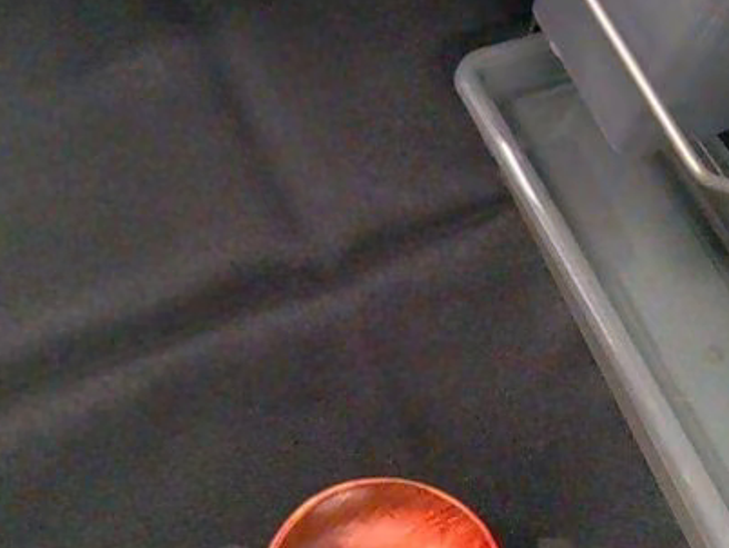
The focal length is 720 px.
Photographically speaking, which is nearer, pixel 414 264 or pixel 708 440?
pixel 708 440

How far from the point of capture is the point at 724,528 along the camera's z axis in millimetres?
187

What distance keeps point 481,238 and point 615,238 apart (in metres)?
0.041

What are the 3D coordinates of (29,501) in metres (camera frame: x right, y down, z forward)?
(-0.093, 0.063, 0.193)

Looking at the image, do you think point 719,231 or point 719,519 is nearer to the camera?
point 719,519

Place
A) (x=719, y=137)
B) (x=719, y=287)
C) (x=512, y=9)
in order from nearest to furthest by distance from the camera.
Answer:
1. (x=719, y=287)
2. (x=719, y=137)
3. (x=512, y=9)

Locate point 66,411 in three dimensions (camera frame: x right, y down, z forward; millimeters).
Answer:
(-87, 40, 203)

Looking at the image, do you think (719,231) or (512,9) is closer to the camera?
(719,231)

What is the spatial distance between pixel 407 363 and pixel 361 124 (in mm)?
86

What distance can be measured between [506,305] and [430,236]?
0.107ft

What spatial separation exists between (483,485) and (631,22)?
126mm

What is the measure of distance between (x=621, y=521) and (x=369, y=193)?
12.4 cm

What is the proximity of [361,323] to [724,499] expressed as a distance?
4.37 inches

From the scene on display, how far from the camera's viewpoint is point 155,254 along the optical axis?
0.223m

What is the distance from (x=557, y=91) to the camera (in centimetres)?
24.4

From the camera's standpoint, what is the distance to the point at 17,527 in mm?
190

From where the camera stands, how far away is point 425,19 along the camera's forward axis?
266mm

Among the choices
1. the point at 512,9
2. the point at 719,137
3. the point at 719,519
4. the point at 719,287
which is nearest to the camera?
the point at 719,519

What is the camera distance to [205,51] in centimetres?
25.7

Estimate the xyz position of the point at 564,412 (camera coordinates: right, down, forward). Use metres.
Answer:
(0.058, 0.040, 0.208)

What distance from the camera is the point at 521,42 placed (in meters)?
0.239

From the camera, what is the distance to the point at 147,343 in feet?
0.696

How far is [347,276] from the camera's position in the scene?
0.223 m
